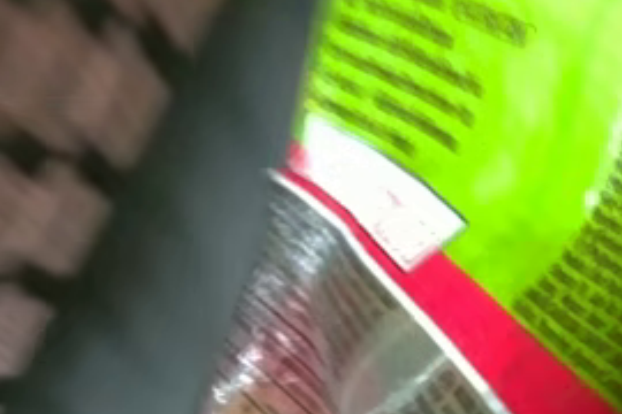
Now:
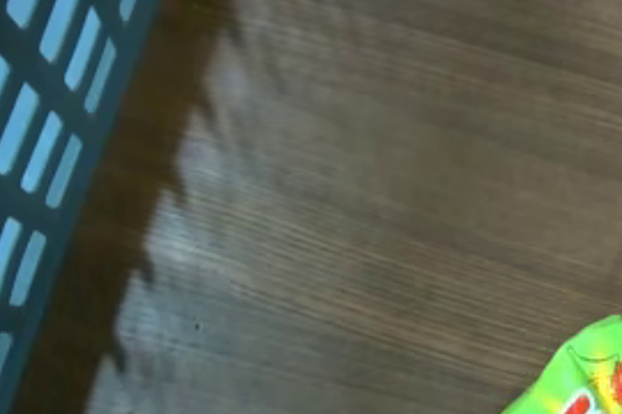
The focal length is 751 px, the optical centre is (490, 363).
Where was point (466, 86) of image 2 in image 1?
out of view
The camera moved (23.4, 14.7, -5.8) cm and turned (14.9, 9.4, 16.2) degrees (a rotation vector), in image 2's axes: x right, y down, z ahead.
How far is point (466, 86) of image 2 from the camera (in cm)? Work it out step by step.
Match in image 1: out of view, so can't triangulate
Estimated depth ≈ 33.4 cm
